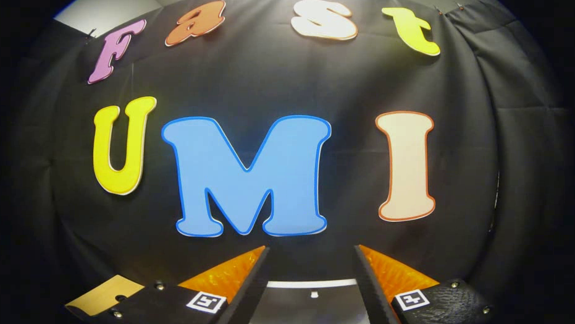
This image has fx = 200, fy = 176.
the surface at (222, 162) camera distance - 15.4 inches.
Euclidean distance the surface at (159, 78) to the surface at (266, 109) - 13.3 inches.
range to the surface at (221, 116) - 15.6 inches.
Euclidean the surface at (222, 162)–the surface at (241, 203) - 4.1 inches.
3D distance between the surface at (221, 116) and the surface at (322, 93) - 8.7 inches.
the surface at (241, 203) camera depth - 15.4 inches.
